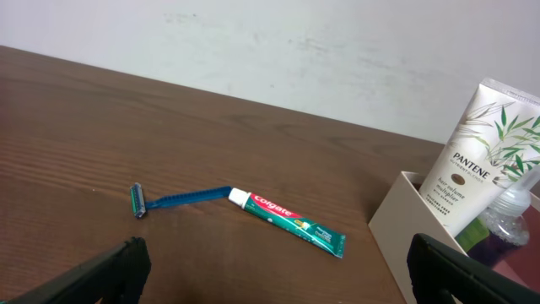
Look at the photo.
After mirroring the image left-to-right, which would appear higher, the bottle at (494, 236) or the tube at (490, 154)?
the tube
Which of the tube or the bottle at (494, 236) sits with a smaller gap to the image's upper border?
the tube
